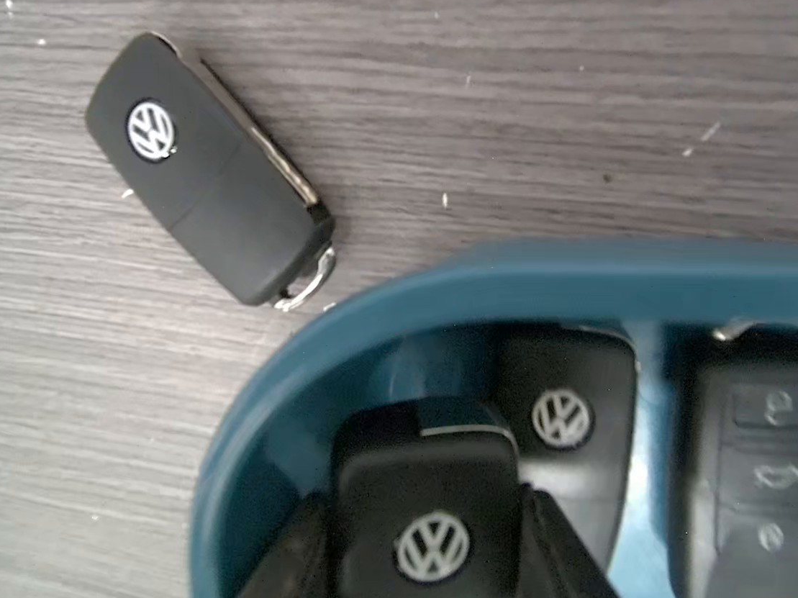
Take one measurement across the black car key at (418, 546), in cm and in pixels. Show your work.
True size ≈ 3.0 cm
Edge pixels: (332, 546), (517, 546)
Size in the image = 517 - 332 = 185 px
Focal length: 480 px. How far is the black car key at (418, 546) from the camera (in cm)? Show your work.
Depth = focal length · true size / size in the image = 480 · 3.0 / 185 = 7.8 cm
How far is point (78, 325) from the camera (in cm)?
15.0
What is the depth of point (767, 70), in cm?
10.0
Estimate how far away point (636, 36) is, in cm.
10.4
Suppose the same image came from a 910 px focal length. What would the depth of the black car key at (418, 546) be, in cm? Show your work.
Depth = focal length · true size / size in the image = 910 · 3.0 / 185 = 14.8 cm
